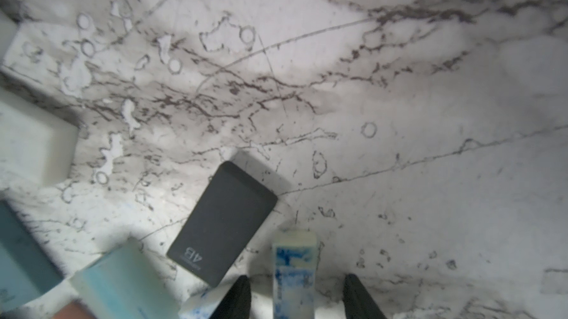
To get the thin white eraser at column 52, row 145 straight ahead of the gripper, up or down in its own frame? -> In the gripper's frame, the vertical direction toward the thin white eraser at column 52, row 145 is up.
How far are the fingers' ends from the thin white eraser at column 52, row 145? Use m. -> About 0.110 m from the thin white eraser at column 52, row 145.
